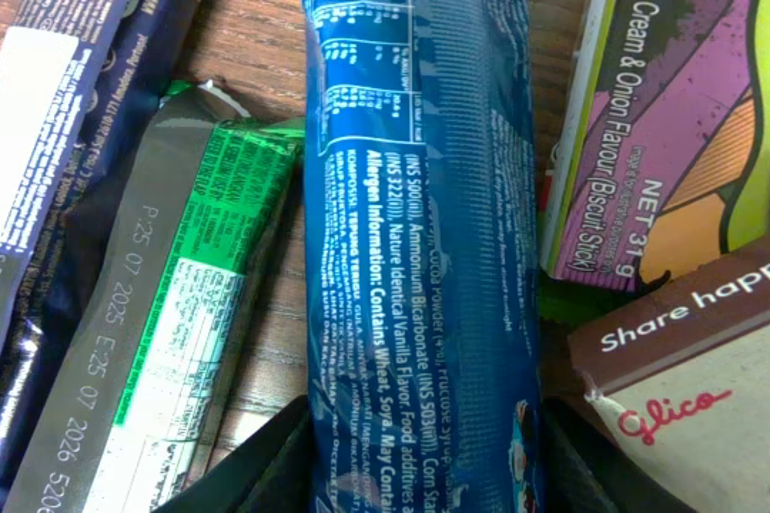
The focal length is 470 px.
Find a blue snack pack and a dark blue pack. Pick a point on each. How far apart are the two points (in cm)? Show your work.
Blue snack pack: pixel (419, 211), depth ~ 7.0 cm
Dark blue pack: pixel (62, 271), depth ~ 8.5 cm
Gap across the image ~ 6.8 cm
Depth gap = 8.5 - 7.0 = 1.5 cm
Total distance = sqrt(gap across the image**2 + depth gap**2) = sqrt(6.8**2 + 1.5**2) = 7.0 cm
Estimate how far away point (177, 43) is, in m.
0.099
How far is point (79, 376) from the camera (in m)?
0.083
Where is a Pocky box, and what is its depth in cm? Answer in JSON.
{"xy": [722, 136], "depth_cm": 7.9}
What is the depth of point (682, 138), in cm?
8.0
